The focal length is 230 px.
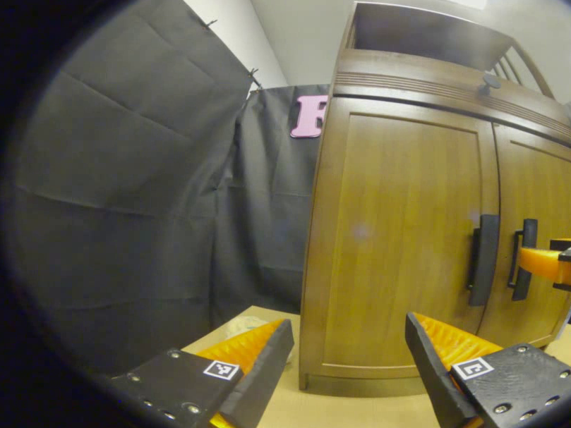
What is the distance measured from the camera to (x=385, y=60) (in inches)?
4.53

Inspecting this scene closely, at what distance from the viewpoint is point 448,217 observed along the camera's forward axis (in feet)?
0.325

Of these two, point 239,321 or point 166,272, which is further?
point 166,272

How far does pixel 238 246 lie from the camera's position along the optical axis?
87.1 cm

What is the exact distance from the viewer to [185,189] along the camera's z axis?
0.830 m

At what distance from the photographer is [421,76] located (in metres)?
0.106

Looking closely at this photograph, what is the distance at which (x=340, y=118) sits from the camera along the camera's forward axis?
119mm

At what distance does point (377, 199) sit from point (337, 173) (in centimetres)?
2.7

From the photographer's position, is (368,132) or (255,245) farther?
(255,245)

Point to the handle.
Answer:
(531,235)

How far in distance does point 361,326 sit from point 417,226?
7.2 cm

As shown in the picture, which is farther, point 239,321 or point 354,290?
point 239,321

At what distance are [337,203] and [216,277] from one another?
0.831 meters

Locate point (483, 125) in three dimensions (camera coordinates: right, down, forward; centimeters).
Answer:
(12.2, -6.5, 9.1)

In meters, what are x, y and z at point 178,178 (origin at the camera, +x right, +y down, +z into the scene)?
(-0.425, -0.148, 0.800)

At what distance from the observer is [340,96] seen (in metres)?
0.123

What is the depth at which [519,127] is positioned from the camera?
0.264 feet

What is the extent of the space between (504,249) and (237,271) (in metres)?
0.844
